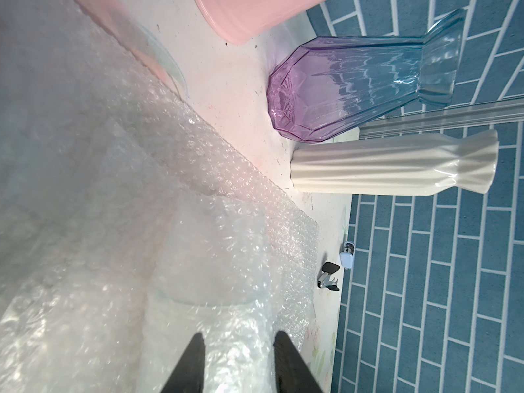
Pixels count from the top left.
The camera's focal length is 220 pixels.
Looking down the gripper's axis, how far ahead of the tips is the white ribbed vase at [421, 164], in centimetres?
14.1cm
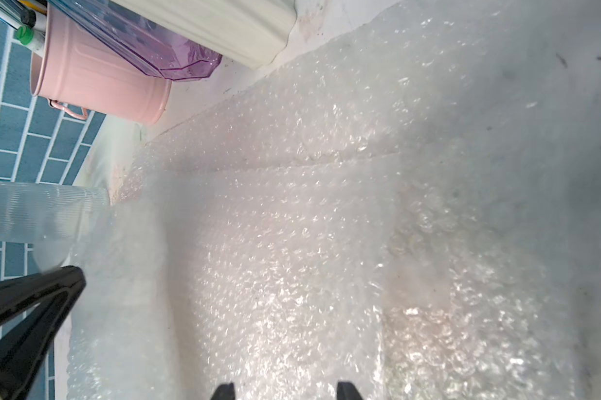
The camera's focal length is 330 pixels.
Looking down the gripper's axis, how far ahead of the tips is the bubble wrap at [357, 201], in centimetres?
10.1cm
